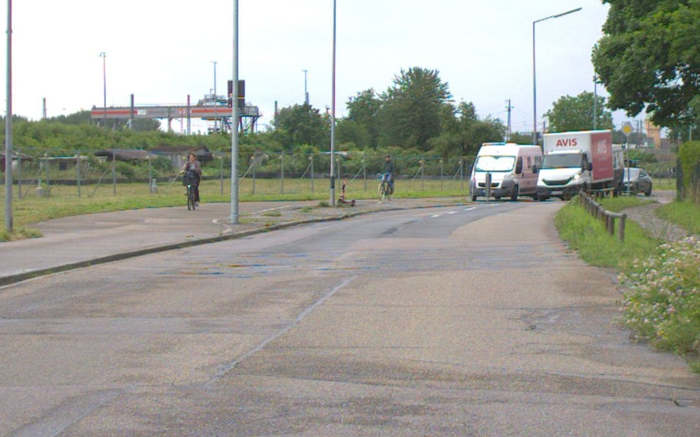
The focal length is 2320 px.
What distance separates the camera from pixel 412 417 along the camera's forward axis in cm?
1316

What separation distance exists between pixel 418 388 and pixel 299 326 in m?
5.41

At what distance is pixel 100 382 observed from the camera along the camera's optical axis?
15.0m

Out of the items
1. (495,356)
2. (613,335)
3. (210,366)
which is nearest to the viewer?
(210,366)

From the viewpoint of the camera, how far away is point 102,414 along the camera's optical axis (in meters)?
13.2

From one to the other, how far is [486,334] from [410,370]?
138 inches

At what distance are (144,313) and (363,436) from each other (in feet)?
31.8

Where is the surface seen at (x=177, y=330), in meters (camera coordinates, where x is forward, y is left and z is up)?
(19.68, 1.46, -0.95)

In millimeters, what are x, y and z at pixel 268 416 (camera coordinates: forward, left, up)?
(13159, 466, -1116)

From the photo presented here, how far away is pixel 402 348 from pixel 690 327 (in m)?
2.44

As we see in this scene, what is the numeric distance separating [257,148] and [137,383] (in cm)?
4037

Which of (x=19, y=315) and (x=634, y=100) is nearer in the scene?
(x=19, y=315)

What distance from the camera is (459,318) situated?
21.6m

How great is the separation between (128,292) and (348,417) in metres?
12.2

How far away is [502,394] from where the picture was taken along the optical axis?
14.5m

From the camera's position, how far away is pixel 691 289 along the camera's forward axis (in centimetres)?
1897

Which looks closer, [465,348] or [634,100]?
[465,348]

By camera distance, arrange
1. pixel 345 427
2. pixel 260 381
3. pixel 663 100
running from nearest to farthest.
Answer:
pixel 345 427 → pixel 260 381 → pixel 663 100

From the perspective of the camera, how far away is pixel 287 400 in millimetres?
14004

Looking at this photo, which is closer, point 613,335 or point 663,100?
point 613,335

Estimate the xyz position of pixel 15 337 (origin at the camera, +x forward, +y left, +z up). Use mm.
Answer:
(19132, 2757, -974)

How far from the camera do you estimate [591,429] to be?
1293 cm

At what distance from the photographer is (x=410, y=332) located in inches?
774
